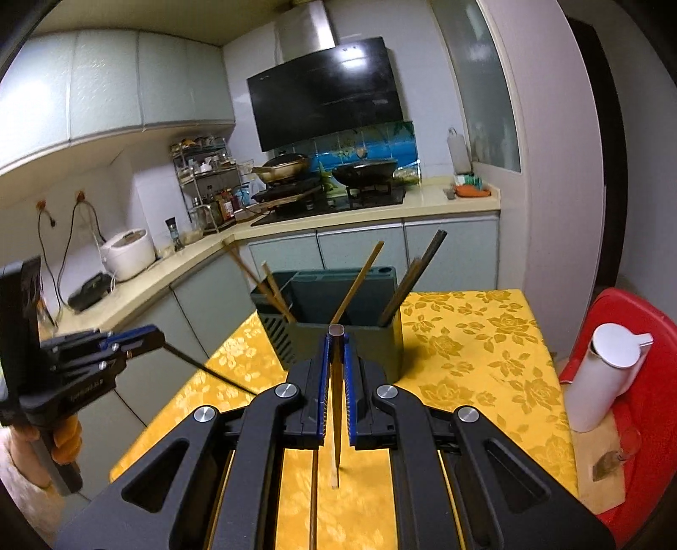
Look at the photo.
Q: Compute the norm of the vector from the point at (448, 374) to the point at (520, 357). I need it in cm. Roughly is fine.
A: The estimated distance from the point at (520, 357) to the point at (448, 374) is 13 cm.
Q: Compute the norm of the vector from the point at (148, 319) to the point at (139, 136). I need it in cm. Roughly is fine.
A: The estimated distance from the point at (139, 136) to the point at (148, 319) is 91 cm.
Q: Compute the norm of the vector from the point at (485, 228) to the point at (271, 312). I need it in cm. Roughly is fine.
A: The estimated distance from the point at (271, 312) to the point at (485, 228) is 86 cm.
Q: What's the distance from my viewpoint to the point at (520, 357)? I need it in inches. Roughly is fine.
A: From where the picture was taken, the point at (520, 357) is about 13 in away.
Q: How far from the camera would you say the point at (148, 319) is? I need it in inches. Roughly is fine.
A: The camera sees the point at (148, 319) at a depth of 29 in.
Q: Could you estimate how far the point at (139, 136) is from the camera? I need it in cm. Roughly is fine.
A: The point at (139, 136) lies at roughly 86 cm from the camera.
